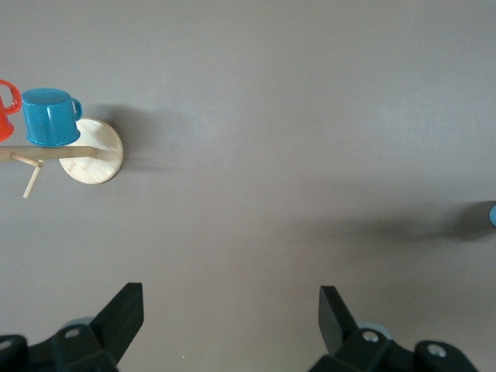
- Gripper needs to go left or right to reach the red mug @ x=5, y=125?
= left
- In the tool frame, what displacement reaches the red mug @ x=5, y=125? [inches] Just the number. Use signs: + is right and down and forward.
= -11.1, -4.7, 7.9
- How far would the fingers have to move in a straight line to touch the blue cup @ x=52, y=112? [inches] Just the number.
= 17.0
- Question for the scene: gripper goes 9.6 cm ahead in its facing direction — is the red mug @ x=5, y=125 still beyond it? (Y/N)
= Y
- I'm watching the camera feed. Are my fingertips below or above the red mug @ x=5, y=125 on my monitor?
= below
